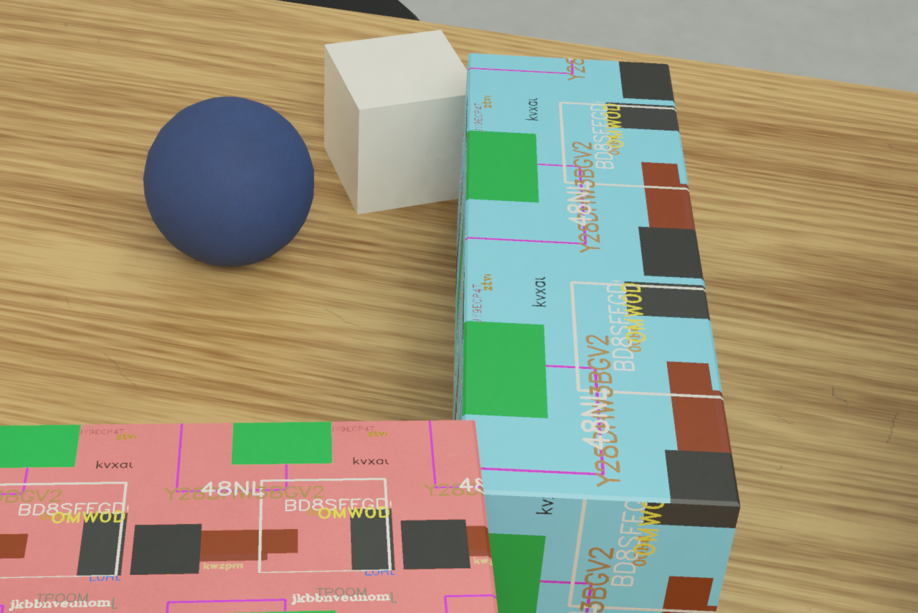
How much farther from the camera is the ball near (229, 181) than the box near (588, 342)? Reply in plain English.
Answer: The ball near (229, 181) sits 8.7 cm further back.
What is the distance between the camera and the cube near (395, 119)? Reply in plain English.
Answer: I'd say 57.0 cm.
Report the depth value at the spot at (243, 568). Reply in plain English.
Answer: Maybe 32.4 cm.
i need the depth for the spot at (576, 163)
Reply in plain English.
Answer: Approximately 50.2 cm.
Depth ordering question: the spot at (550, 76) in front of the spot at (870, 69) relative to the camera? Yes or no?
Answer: yes
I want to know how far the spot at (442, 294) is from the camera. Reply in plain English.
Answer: Roughly 55.8 cm.
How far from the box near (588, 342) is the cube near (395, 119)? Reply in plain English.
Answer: Close to 16.2 cm.
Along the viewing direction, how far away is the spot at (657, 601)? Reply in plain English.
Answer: Close to 41.7 cm.
